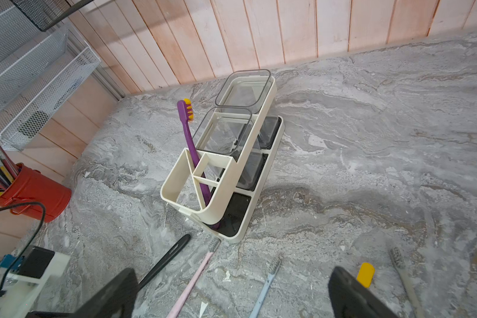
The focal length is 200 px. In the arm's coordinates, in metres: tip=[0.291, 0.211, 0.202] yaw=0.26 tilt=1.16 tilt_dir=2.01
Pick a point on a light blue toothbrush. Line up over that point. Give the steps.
Light blue toothbrush: at (260, 295)
Going straight down, the gripper lands at: (296, 312)
Gap right in the picture ≈ -0.042 m
Gap up in the picture ≈ 0.017 m
Picture right, in the arm's axes = (cos(yaw), sin(yaw)) = (cos(0.26), sin(0.26)) = (0.966, 0.257)
Picture up, in the arm's axes = (-sin(yaw), cos(yaw)) = (-0.257, 0.966)
Move = gap right * picture right + gap up * picture up = -0.042 * (0.966, 0.257) + 0.017 * (-0.257, 0.966) = (-0.045, 0.006) m
Target = tip + move = (0.291, 0.211) + (-0.045, 0.006) = (0.246, 0.217) m
Length of the move = sqrt((-0.045)^2 + 0.006^2) = 0.045 m
Already lined up (within 0.02 m)? 0.045 >= 0.02, so no
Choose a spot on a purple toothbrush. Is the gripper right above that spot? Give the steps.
Purple toothbrush: at (189, 137)
Going straight down, the gripper lands at: (296, 312)
Gap right in the picture ≈ -0.084 m
Gap up in the picture ≈ 0.167 m
Picture right, in the arm's axes = (cos(yaw), sin(yaw)) = (cos(0.26), sin(0.26)) = (0.966, 0.257)
Picture up, in the arm's axes = (-sin(yaw), cos(yaw)) = (-0.257, 0.966)
Move = gap right * picture right + gap up * picture up = -0.084 * (0.966, 0.257) + 0.167 * (-0.257, 0.966) = (-0.124, 0.140) m
Target = tip + move = (0.291, 0.211) + (-0.124, 0.140) = (0.167, 0.351) m
Length of the move = sqrt((-0.124)^2 + 0.140^2) = 0.187 m
Lined up (within 0.02 m)? 0.187 >= 0.02, so no
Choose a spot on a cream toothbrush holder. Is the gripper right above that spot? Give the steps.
Cream toothbrush holder: at (174, 171)
Going straight down, the gripper lands at: (296, 312)
Gap right in the picture ≈ -0.117 m
Gap up in the picture ≈ 0.142 m
Picture right, in the arm's axes = (cos(yaw), sin(yaw)) = (cos(0.26), sin(0.26)) = (0.966, 0.257)
Picture up, in the arm's axes = (-sin(yaw), cos(yaw)) = (-0.257, 0.966)
Move = gap right * picture right + gap up * picture up = -0.117 * (0.966, 0.257) + 0.142 * (-0.257, 0.966) = (-0.150, 0.107) m
Target = tip + move = (0.291, 0.211) + (-0.150, 0.107) = (0.141, 0.318) m
Length of the move = sqrt((-0.150)^2 + 0.107^2) = 0.184 m
Lined up (within 0.02 m)? 0.184 >= 0.02, so no
